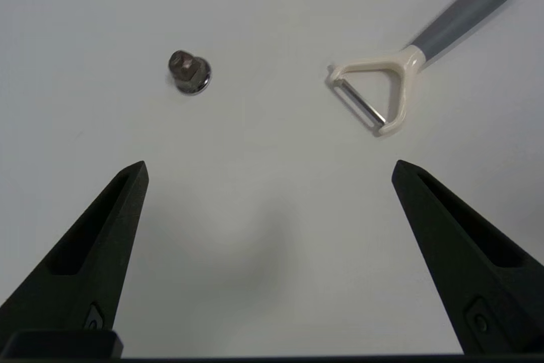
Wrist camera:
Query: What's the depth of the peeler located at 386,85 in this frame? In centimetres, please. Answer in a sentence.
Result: Looking through the camera, the peeler located at 386,85 is about 24.8 centimetres away.
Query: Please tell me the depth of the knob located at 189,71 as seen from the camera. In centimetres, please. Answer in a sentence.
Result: Seen from the camera, the knob located at 189,71 lies at a depth of 27.2 centimetres.
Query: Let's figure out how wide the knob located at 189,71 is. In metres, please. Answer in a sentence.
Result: The width across the knob located at 189,71 works out to 0.037 metres.
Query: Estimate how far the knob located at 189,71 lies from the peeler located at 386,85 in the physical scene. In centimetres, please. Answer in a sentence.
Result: Going straight from the peeler located at 386,85 to the knob located at 189,71 covers 15.8 centimetres.
